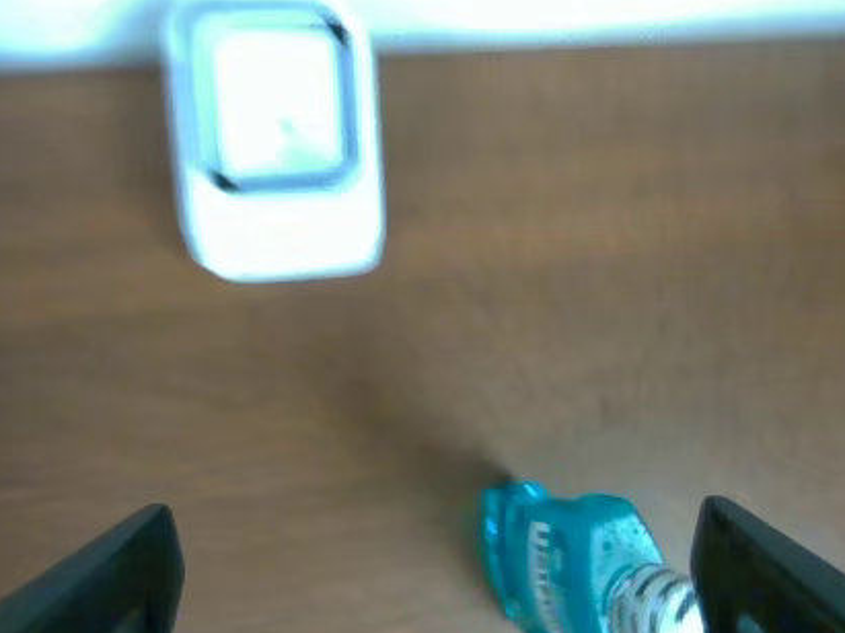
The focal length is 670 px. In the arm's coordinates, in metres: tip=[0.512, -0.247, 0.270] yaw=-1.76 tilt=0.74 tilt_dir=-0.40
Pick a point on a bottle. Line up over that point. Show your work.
Bottle: at (593, 594)
Spot straight below the gripper: (336, 495)
Error right in the image ≈ 0.086 m
Error up in the image ≈ -0.031 m
Image right, in the arm's axes = (cos(yaw), sin(yaw)) = (cos(-1.76), sin(-1.76)) = (-0.188, -0.982)
Image up, in the arm's axes = (-sin(yaw), cos(yaw)) = (0.982, -0.188)
Move = error right · image right + error up · image up = 0.086 · (-0.188, -0.982) + (-0.031) · (0.982, -0.188) = (-0.047, -0.079) m
Target = tip + move = (0.512, -0.247) + (-0.047, -0.079) = (0.465, -0.326) m
Length of the move = √((-0.047)² + (-0.079)²) = 0.092 m
Lined up before moving (within 0.02 m)? 0.092 ≥ 0.02, so no
